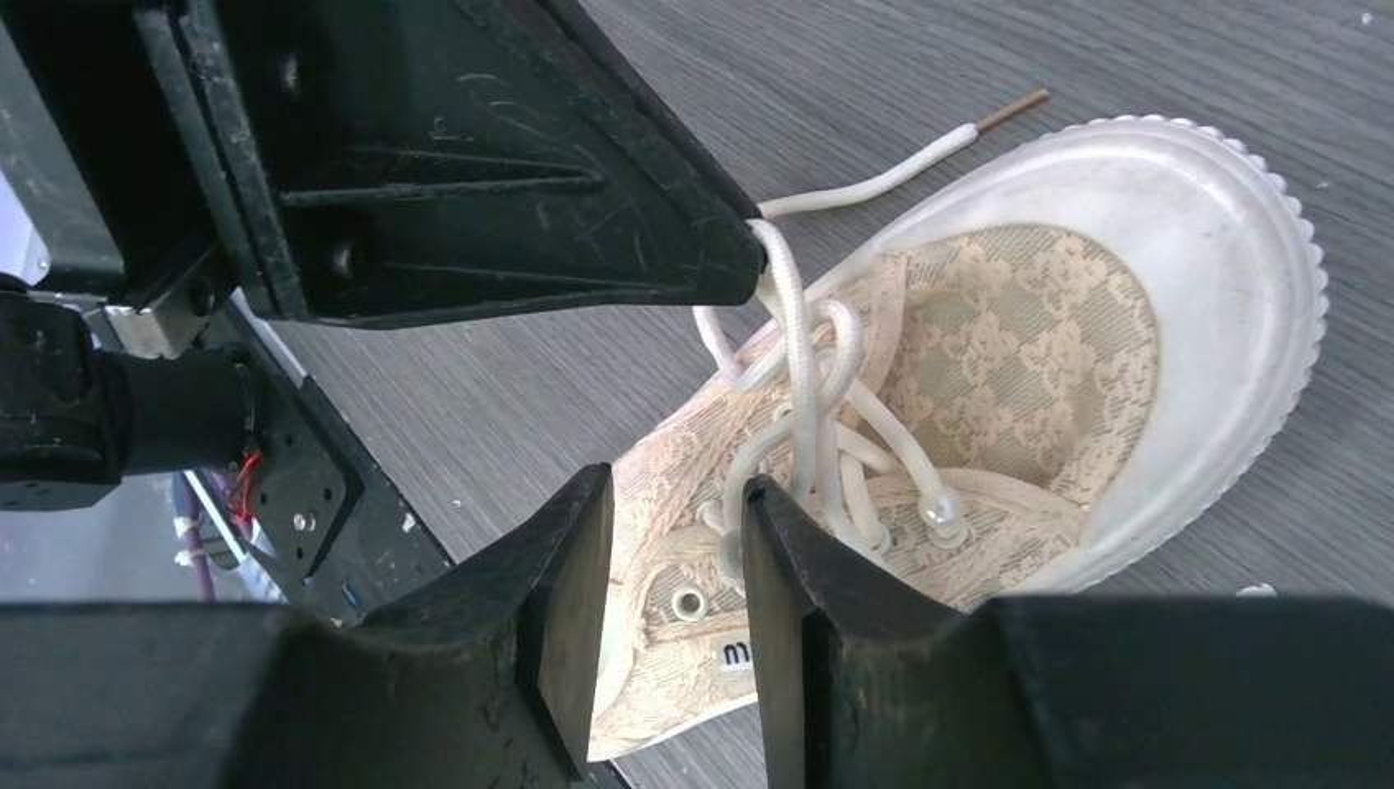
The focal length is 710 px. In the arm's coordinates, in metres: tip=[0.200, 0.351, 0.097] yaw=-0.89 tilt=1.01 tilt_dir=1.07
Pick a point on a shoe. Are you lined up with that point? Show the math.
Shoe: pixel (1018, 387)
Spot straight below the gripper: (815, 468)
Gap right in the picture ~ 0.062 m
Gap up in the picture ~ 0.022 m
Picture right, in the arm's axes = (cos(yaw), sin(yaw)) = (cos(-0.89), sin(-0.89)) = (0.629, -0.777)
Picture up, in the arm's axes = (-sin(yaw), cos(yaw)) = (0.777, 0.629)
Move = gap right * picture right + gap up * picture up = 0.062 * (0.629, -0.777) + 0.022 * (0.777, 0.629) = (0.056, -0.034) m
Target = tip + move = (0.200, 0.351) + (0.056, -0.034) = (0.256, 0.317) m
Distance to move = sqrt(0.056**2 + (-0.034)**2) = 0.066 m
Lined up (within 0.02 m)? 0.066 >= 0.02, so no
